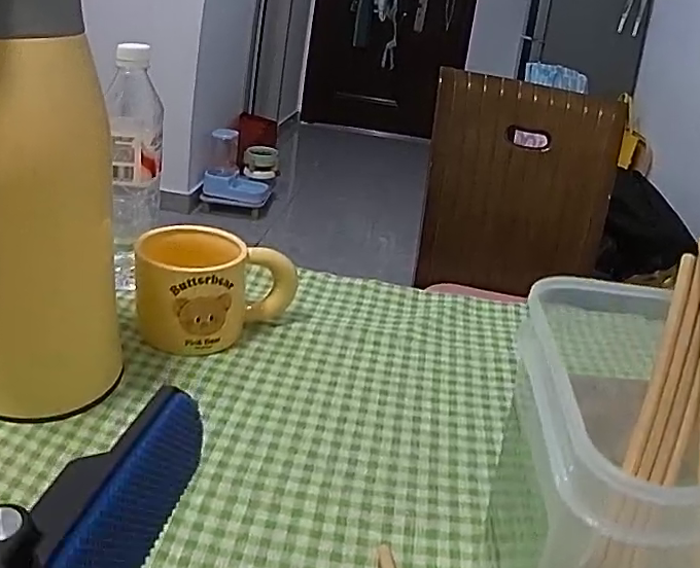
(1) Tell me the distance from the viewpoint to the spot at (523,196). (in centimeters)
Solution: 123.9 cm
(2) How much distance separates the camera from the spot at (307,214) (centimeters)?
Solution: 300.4 cm
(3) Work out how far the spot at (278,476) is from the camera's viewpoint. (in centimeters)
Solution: 39.7 cm
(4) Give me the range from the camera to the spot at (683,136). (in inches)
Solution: 84.9 in
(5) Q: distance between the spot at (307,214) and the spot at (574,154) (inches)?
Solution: 75.6 in
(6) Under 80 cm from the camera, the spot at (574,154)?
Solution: nope
